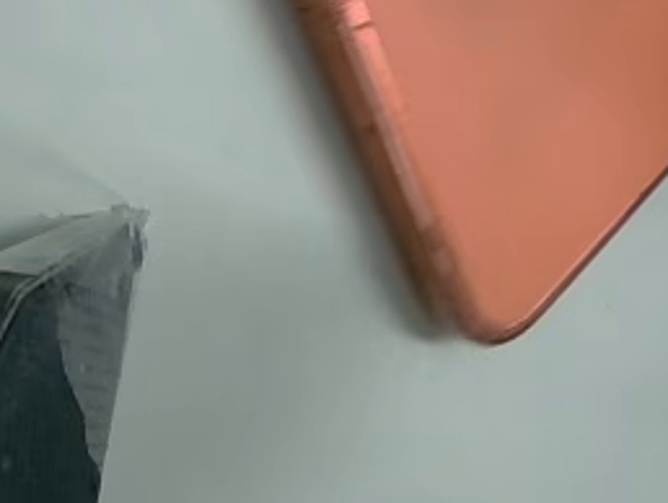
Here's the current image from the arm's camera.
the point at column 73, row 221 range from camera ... 9.7 centimetres.
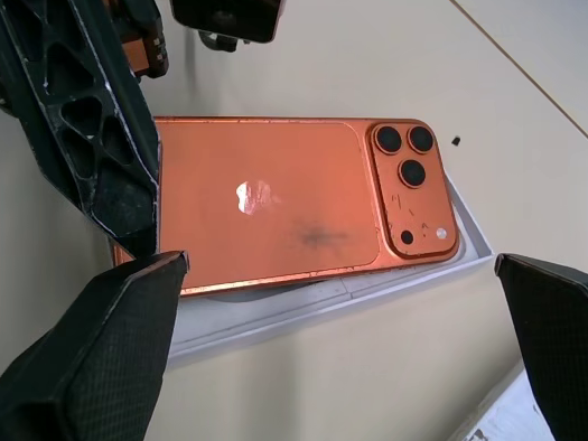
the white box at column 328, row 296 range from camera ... 19.6 centimetres.
